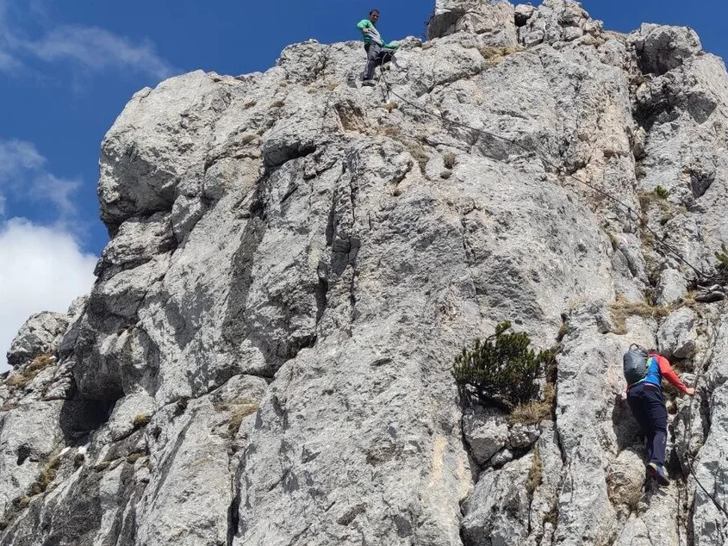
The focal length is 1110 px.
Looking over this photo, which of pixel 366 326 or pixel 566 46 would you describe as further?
pixel 566 46

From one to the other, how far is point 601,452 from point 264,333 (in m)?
8.95

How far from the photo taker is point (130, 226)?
1269 inches

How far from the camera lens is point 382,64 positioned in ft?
104

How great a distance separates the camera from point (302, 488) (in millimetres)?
18580

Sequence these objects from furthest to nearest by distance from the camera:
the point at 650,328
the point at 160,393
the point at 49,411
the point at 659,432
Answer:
the point at 49,411 → the point at 160,393 → the point at 650,328 → the point at 659,432

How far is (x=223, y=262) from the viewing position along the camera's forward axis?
26375mm

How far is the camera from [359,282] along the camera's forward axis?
22035 millimetres

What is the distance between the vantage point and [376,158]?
2447cm

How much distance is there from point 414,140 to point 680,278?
757 centimetres

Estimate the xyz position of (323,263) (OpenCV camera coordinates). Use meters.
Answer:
(-0.84, -0.21, 23.62)

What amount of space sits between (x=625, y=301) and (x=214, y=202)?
12.3 metres

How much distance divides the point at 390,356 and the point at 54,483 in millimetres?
11412

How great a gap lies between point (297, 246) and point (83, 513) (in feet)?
23.2

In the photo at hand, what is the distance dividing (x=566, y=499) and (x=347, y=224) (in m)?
8.86

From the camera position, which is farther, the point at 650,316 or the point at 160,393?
the point at 160,393

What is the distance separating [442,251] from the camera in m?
21.4

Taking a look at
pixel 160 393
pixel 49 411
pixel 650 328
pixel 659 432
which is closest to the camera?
pixel 659 432

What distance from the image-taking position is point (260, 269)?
24853mm

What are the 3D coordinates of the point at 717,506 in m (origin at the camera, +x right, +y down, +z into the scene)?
(5.06, 3.37, 15.46)

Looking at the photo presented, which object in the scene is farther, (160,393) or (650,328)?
(160,393)

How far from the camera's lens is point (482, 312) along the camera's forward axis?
2057 cm

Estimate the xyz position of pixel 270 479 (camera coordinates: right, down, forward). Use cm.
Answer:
(-158, 353, 1928)
